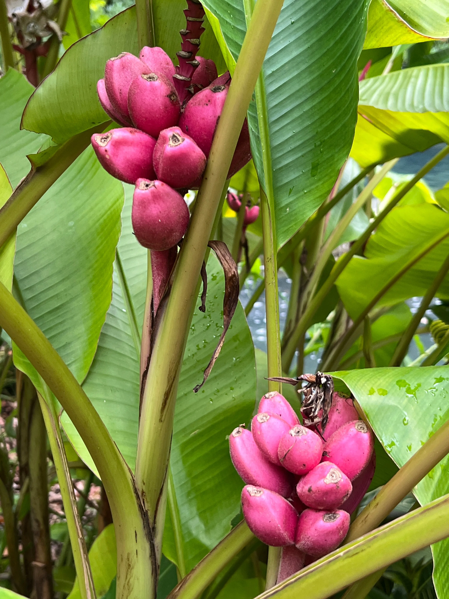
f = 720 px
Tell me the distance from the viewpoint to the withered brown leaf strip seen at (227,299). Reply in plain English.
0.485 m from the camera.

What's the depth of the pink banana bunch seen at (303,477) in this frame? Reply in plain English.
Roughly 0.464 m.

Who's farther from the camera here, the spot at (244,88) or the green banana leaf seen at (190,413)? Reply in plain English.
The green banana leaf seen at (190,413) is further.

